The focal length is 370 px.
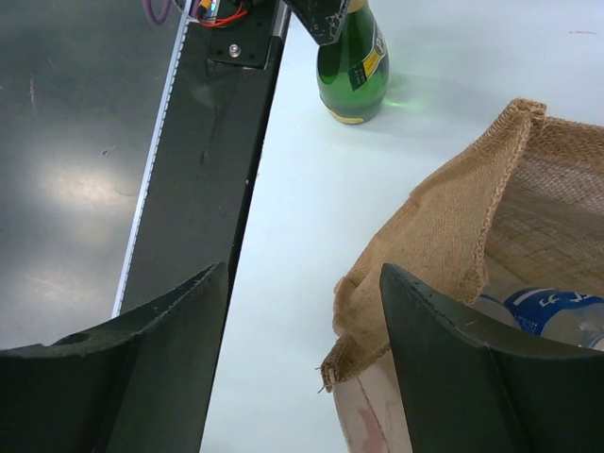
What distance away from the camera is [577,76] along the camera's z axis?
377 mm

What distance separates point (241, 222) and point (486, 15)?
0.35 metres

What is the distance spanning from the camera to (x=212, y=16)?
0.44 m

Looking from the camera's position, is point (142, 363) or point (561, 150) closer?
point (142, 363)

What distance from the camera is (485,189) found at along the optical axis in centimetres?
15.4

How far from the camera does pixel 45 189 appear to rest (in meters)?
0.46

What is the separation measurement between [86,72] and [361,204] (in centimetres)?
38.5

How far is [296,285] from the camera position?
0.40 meters

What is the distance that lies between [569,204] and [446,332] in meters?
0.16

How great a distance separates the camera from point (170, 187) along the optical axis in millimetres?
431

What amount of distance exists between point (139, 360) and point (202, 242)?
359 mm

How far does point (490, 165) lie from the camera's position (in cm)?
16.3

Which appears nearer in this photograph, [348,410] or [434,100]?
[348,410]

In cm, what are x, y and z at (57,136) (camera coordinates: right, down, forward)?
(-31.4, -11.6, 46.0)

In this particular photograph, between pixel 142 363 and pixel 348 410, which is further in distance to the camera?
pixel 348 410

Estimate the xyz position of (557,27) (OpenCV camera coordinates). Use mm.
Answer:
(264, -211, 384)

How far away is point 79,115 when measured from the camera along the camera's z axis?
0.46m
